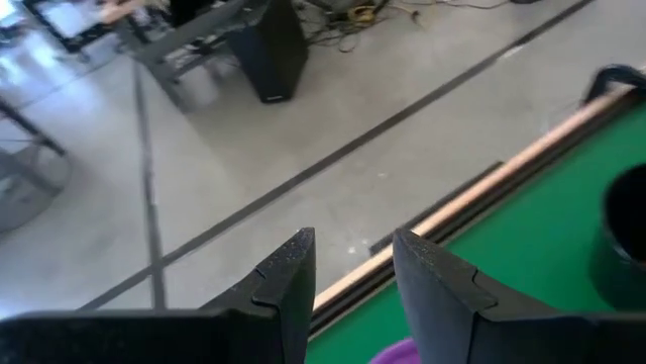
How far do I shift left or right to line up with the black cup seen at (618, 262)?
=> From here, 25 cm to the right.
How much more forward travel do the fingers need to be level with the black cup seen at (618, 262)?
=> Around 15 cm to go.
